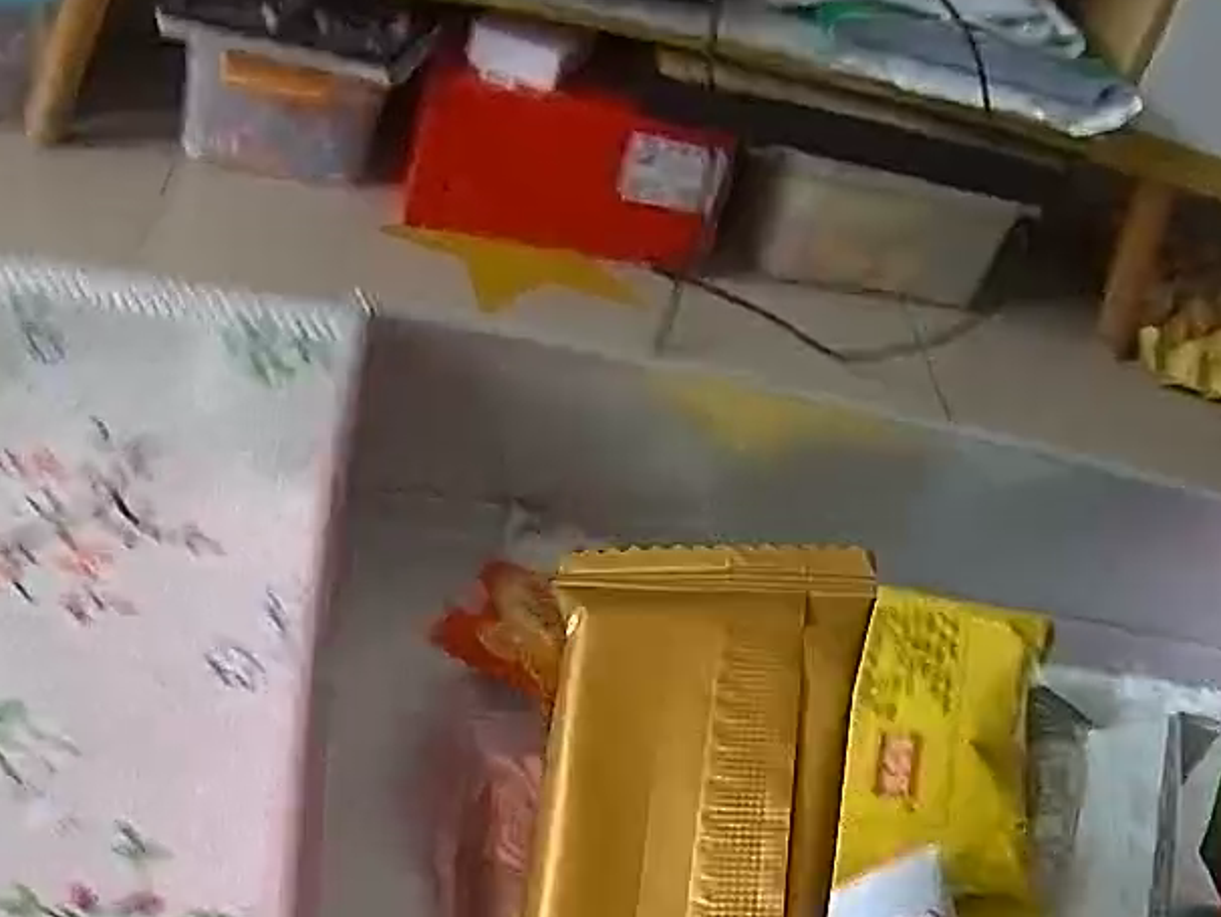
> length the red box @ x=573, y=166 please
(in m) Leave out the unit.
0.226
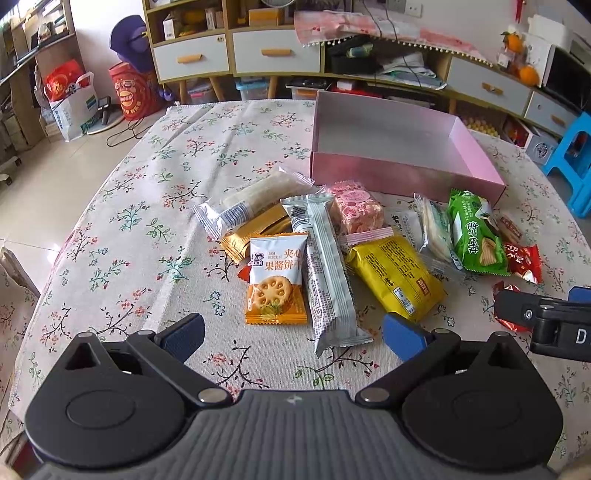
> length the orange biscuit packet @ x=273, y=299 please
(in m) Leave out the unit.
0.071
